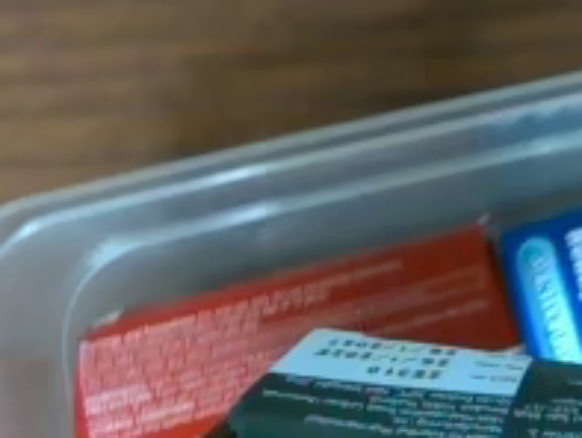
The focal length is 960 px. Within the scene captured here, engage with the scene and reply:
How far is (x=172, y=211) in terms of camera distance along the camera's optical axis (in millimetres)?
190

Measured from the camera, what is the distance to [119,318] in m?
0.204

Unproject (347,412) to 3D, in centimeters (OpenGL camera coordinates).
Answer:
(0.5, -1.6, -8.2)

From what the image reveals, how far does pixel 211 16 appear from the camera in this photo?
291mm

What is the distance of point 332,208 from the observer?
204 mm

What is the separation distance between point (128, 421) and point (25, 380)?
20mm

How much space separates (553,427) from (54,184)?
9.12 inches

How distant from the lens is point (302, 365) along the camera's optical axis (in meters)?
0.089

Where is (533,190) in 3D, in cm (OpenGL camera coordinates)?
(6.7, 0.7, -26.5)

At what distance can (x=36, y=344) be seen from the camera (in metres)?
0.201

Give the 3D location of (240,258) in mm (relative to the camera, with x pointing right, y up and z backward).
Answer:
(-9, -8, -209)

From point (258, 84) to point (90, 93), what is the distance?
0.154 feet

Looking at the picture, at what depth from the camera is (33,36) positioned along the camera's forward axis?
0.983ft

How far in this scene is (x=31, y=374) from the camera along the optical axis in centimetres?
19.9

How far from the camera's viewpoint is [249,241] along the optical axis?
20.6 cm
